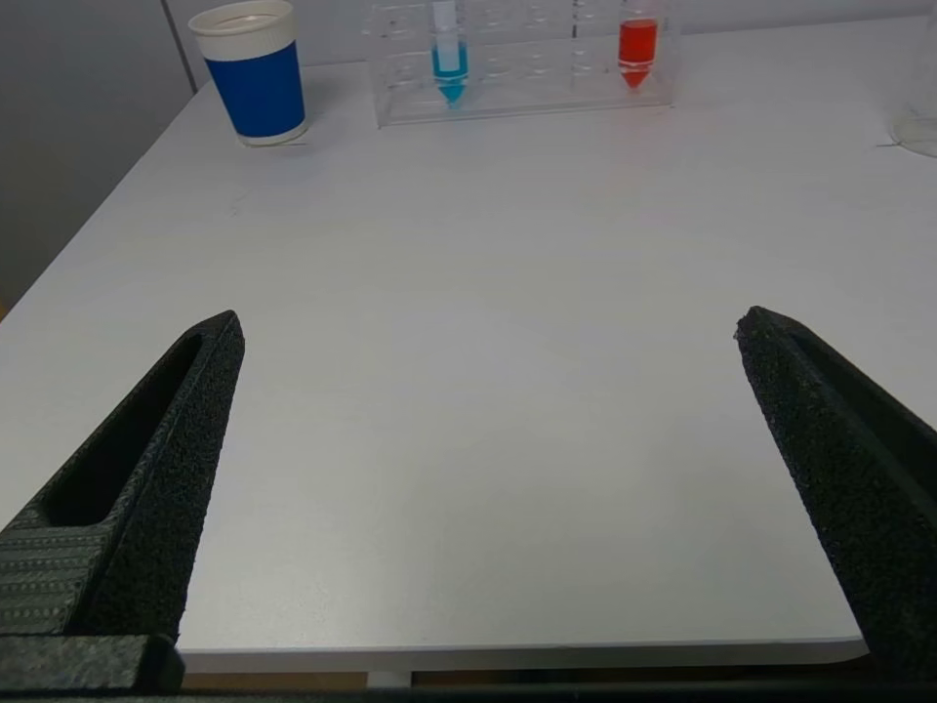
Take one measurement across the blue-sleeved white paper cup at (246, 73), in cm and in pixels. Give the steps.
True size ≈ 6.7 cm
Edges: (212, 78), (299, 67)
Size in pixels = √((299 - 212)² + (78 - 67)²) = 88 px
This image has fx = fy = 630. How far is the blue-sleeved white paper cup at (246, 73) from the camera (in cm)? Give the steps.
Depth = focal length · true size / size in pixels = 630 · 6.7 / 88 = 48.0 cm
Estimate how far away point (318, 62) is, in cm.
66.2
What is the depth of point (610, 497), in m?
0.24
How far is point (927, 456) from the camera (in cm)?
7.9
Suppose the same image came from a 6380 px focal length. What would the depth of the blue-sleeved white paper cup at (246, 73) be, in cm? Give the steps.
Depth = focal length · true size / size in pixels = 6380 · 6.7 / 88 = 485.8 cm
